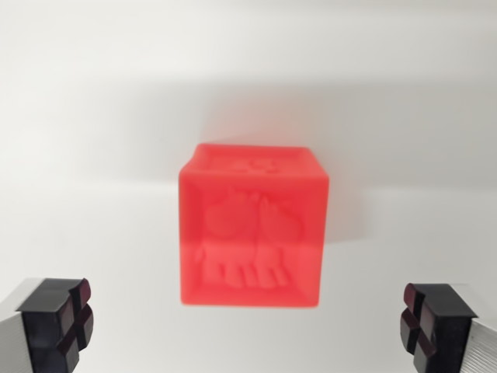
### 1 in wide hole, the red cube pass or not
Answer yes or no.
no

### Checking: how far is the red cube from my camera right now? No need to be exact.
around 6 in

